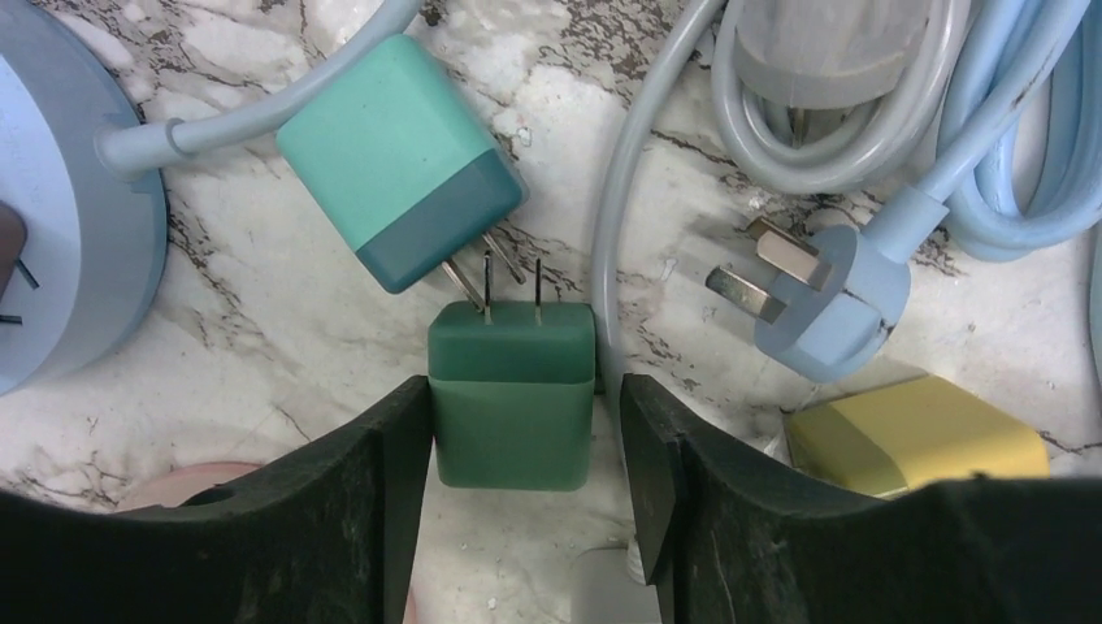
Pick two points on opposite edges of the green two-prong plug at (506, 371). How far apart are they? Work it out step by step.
Real size ≈ 4.0 cm
Endpoints: (429, 369), (594, 374)
Apparent size = sqrt((594 - 429)^2 + (374 - 369)^2) = 165 px
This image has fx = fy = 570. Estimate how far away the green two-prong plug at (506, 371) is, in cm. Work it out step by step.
Depth = focal length * real size / apparent size = 570 * 4.0 / 165 = 13.8 cm
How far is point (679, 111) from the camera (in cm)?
14.3
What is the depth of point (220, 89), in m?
0.146
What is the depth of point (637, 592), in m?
0.161
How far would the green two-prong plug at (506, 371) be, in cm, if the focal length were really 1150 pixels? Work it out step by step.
Depth = focal length * real size / apparent size = 1150 * 4.0 / 165 = 27.9 cm
